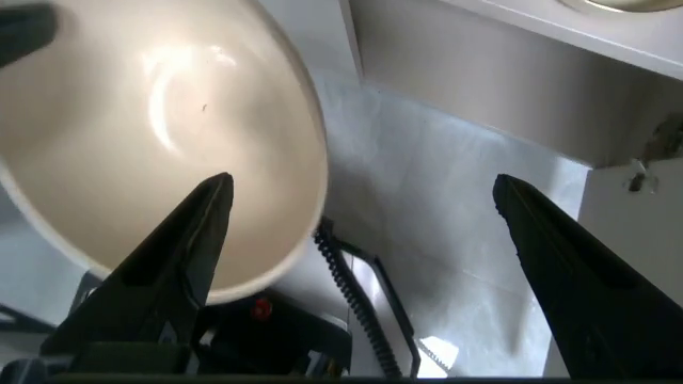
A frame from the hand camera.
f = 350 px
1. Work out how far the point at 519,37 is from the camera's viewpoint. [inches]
21.1 in
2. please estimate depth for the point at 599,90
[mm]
520 mm
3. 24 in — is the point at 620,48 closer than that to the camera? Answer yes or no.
Yes
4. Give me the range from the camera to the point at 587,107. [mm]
524 mm
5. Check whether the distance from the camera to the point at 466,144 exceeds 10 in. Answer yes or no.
Yes
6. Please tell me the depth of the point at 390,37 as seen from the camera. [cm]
56.7 cm
